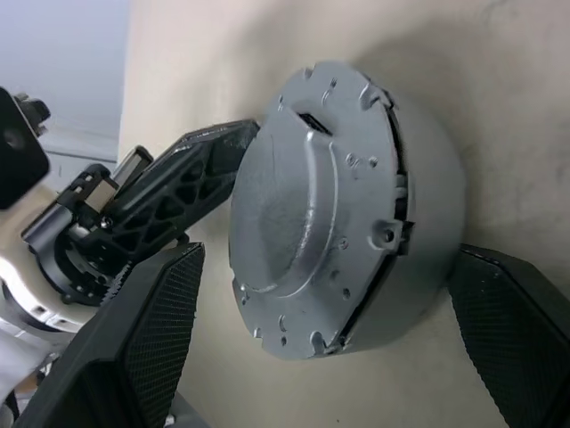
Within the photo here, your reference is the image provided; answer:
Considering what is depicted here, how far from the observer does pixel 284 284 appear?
96 millimetres

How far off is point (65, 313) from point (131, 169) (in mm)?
69

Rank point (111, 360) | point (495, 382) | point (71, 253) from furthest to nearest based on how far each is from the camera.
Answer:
point (71, 253), point (495, 382), point (111, 360)

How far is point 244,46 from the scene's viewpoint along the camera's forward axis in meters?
0.202

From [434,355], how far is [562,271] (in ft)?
0.122

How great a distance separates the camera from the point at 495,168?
90mm

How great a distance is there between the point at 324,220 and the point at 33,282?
12.2 centimetres

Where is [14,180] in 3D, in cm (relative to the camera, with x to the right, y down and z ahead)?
(-10.9, -1.4, 14.2)

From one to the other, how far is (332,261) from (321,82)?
48mm

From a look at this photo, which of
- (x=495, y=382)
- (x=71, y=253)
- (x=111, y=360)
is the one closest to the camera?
(x=111, y=360)

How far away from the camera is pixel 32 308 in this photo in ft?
0.456

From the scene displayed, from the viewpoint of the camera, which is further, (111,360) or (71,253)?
(71,253)

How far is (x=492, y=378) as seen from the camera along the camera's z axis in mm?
75

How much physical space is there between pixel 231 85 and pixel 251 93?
1.04 inches

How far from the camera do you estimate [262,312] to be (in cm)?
10.7

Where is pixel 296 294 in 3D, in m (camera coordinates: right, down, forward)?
(0.004, 0.022, 0.096)

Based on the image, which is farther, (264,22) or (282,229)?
(264,22)

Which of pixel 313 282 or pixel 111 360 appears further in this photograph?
pixel 313 282

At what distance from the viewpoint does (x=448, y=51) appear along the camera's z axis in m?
0.100

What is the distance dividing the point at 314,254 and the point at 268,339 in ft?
0.104

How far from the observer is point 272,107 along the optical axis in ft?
0.373

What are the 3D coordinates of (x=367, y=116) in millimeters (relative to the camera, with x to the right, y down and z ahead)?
(19, -22, 79)

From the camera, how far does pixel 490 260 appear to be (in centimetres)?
7.5
